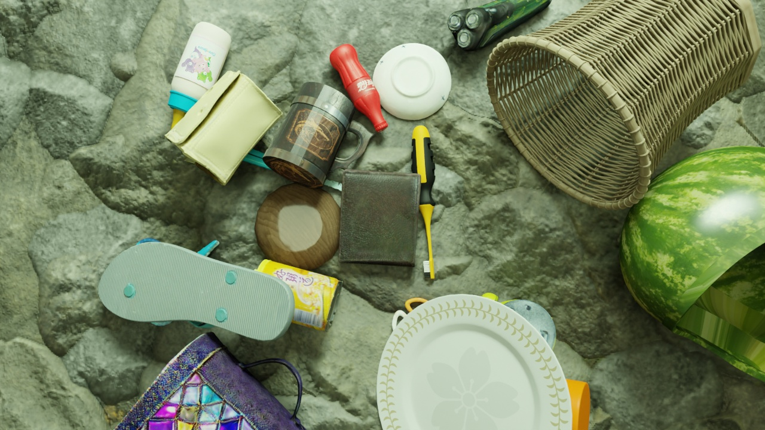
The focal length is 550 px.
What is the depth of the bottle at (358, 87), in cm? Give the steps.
Edge pixels: (338, 46), (383, 130)
Real size ≈ 12.3 cm
Apparent size = √((383 − 338)² + (130 − 46)²) = 95 px
Distance = focal length × real size ÷ apparent size = 550 × 12.3 ÷ 95 = 71.2 cm
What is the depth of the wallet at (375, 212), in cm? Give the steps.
Edge pixels: (380, 171), (380, 264)
Real size ≈ 11.6 cm
Apparent size = 264 − 171 = 93 px
Distance = focal length × real size ÷ apparent size = 550 × 11.6 ÷ 93 = 68.6 cm
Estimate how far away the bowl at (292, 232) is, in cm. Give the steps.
Edge pixels: (298, 184), (298, 267)
Real size ≈ 10.7 cm
Apparent size = 267 − 184 = 83 px
Distance = focal length × real size ÷ apparent size = 550 × 10.7 ÷ 83 = 70.9 cm
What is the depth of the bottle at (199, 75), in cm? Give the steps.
Edge pixels: (215, 25), (171, 128)
Real size ≈ 14.5 cm
Apparent size = √((215 − 171)² + (128 − 25)²) = 112 px
Distance = focal length × real size ÷ apparent size = 550 × 14.5 ÷ 112 = 71.2 cm
